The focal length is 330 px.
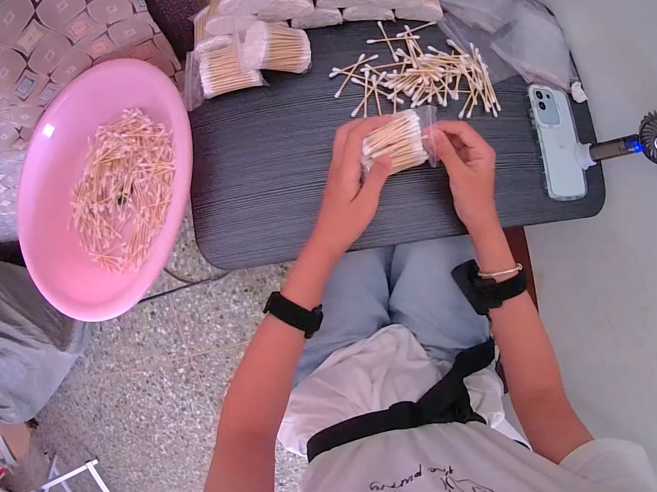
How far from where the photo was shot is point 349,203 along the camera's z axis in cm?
30.8

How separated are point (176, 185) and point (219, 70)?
0.145 metres

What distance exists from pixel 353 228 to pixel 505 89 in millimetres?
292

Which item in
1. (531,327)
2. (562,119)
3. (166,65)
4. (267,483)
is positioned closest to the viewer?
(267,483)

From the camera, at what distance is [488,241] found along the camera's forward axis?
1.069 ft

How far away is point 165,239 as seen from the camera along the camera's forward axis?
330 mm

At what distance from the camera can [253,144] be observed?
14.44 inches

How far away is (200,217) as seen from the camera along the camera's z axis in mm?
378

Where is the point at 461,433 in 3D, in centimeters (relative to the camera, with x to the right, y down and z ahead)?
(14.3, 21.1, 30.1)

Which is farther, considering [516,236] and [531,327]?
[516,236]

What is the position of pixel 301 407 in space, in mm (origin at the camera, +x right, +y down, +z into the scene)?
(-40, 206, 385)

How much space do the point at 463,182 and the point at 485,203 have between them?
0.034 m

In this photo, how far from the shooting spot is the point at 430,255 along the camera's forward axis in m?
0.407

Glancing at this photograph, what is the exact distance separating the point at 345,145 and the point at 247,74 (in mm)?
156

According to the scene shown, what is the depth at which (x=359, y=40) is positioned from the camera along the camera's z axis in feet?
1.182

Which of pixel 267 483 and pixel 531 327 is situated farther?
pixel 531 327

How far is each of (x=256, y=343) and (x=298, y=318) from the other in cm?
5.1

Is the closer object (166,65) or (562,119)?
(562,119)

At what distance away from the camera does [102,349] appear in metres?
0.879

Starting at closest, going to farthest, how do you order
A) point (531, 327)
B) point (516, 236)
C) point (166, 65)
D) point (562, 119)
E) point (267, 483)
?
point (267, 483) → point (531, 327) → point (562, 119) → point (166, 65) → point (516, 236)

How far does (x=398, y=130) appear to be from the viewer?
1.004 ft

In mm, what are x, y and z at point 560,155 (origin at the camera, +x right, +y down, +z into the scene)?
(310, -130, 351)

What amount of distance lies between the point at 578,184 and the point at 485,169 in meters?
0.189
